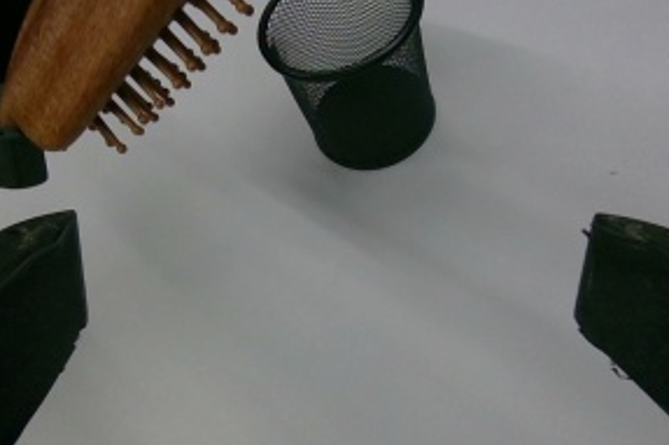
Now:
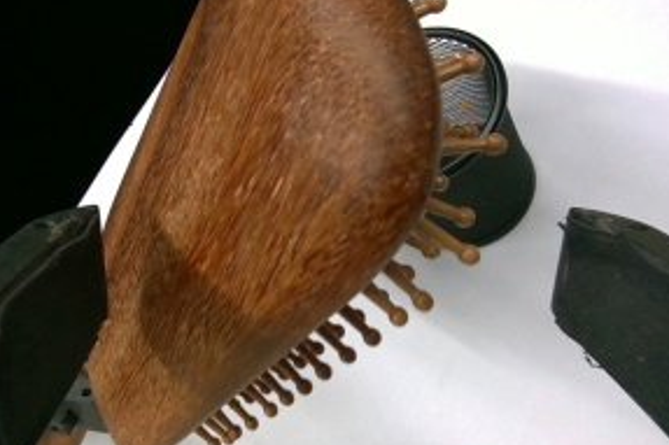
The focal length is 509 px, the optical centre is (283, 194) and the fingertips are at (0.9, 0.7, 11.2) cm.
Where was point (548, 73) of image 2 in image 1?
[459, 30]
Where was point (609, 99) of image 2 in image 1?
[516, 59]
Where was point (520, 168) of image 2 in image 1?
[426, 97]
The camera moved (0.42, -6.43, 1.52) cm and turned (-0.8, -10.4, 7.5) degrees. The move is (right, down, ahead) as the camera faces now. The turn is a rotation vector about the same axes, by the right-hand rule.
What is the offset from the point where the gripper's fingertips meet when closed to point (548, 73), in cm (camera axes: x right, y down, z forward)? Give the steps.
Same point in image 1: (459, 30)
Lens distortion: small
Without the rotation = (459, 30) rotated by (0.8, 10.4, -7.5) degrees = (545, -21)
Parallax in y = -21 - 73 = -94 px
Pixels from centre = -21 - 194 = -215 px
Depth = (focal length * move down - pixels from centre * move ahead) / parallax = (509 * (-6.43) - (-215) * 1.52) / (-94) = (-3272.87 - (-326.8)) / (-94) = -2946.07 / (-94) = 31.3 cm
Right of the camera ≈ 16.5 cm
Down from the camera ≈ -7.5 cm
Offset = (right, down, depth) - fingertips = (16.5, -7.5, 31.3) - (0.9, 0.7, 11.2) = (15.6, -8.2, 20.1) cm
Would closing now pinch that exact spot? no
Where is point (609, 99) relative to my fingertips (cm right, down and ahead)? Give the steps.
Same point in image 1: (516, 59)
Lens distortion: small
Without the rotation = (516, 59) rotated by (0.8, 10.4, -7.5) degrees = (617, -2)
Parallax in y = -2 - 99 = -101 px
Pixels from centre = -2 - 194 = -196 px
Depth = (focal length * move down - pixels from centre * move ahead) / parallax = (509 * (-6.43) - (-196) * 1.52) / (-101) = (-3272.87 - (-297.92)) / (-101) = -2974.95 / (-101) = 29.5 cm
Right of the camera ≈ 19.1 cm
Down from the camera ≈ -5.6 cm
Offset = (right, down, depth) - fingertips = (19.1, -5.6, 29.5) - (0.9, 0.7, 11.2) = (18.2, -6.3, 18.3) cm
Would closing now pinch that exact spot? no
